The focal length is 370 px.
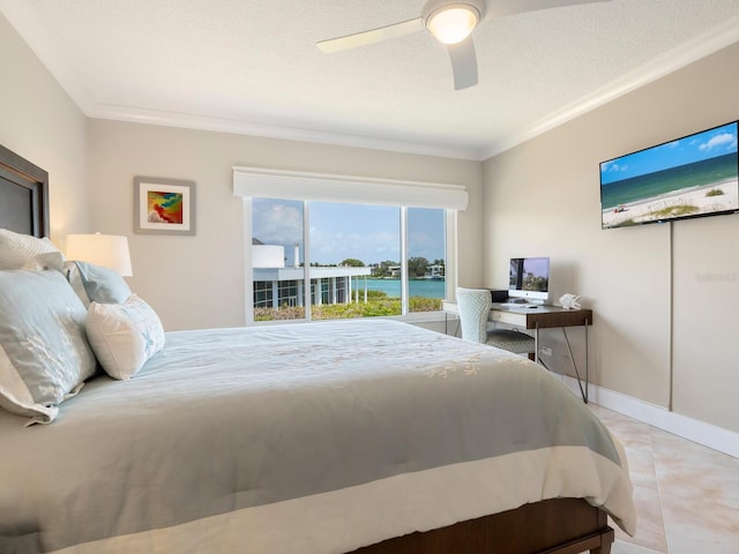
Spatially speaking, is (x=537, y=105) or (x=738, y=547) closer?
(x=738, y=547)

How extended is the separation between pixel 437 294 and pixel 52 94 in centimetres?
386

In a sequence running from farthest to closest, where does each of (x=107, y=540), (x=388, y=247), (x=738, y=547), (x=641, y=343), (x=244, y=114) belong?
(x=388, y=247)
(x=244, y=114)
(x=641, y=343)
(x=738, y=547)
(x=107, y=540)

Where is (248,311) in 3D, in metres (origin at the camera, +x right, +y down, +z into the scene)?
(-1.19, 0.34, 3.66)

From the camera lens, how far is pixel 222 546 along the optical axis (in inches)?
36.8

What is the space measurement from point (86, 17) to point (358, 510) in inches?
110

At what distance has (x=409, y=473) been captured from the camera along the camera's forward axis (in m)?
1.14

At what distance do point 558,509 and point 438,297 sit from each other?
3.27 meters

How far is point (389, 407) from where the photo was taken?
116cm

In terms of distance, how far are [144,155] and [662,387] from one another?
4.51 metres

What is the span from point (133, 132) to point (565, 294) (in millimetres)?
4069

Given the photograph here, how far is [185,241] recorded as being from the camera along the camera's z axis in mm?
3426

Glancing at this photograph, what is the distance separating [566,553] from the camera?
1.31 metres

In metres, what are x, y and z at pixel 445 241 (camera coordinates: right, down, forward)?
(0.93, -0.43, 4.58)

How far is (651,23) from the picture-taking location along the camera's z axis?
2158 mm

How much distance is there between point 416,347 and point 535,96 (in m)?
2.57

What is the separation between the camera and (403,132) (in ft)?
12.6

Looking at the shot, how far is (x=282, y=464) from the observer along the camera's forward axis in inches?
39.7

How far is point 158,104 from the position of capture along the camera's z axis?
3.14m

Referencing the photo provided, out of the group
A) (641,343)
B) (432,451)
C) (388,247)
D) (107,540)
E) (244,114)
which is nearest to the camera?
(107,540)

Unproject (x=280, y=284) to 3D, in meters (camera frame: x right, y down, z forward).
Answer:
(-0.93, 0.08, 3.85)

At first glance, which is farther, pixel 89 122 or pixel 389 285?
pixel 389 285

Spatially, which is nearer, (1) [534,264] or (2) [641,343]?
(2) [641,343]
